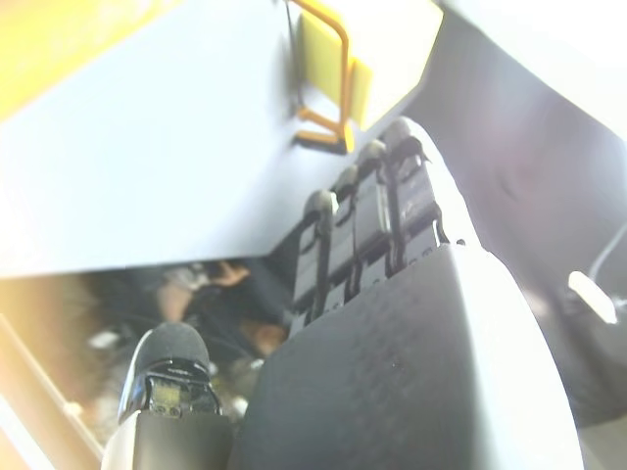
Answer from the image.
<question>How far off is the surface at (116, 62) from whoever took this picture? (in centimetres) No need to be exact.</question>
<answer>About 22 centimetres.</answer>
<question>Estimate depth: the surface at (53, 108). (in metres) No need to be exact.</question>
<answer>Approximately 0.21 metres.</answer>
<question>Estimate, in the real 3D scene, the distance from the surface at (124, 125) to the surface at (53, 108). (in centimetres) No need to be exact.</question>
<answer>roughly 5 centimetres</answer>
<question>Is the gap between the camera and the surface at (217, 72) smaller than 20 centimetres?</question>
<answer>no</answer>
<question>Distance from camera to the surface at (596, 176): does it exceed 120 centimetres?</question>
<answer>no</answer>
